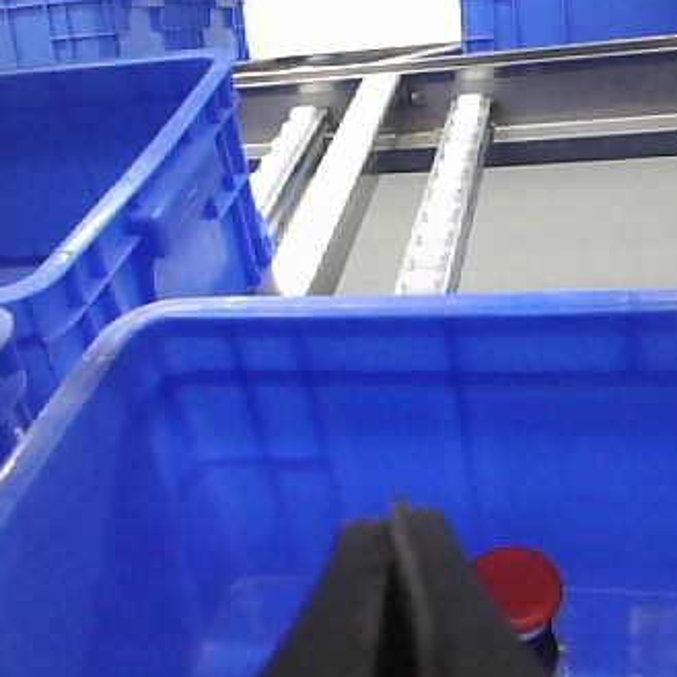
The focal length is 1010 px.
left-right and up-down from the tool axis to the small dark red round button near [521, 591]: Right 0.052m, then down 0.154m.
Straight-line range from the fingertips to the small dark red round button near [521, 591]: 0.268m.
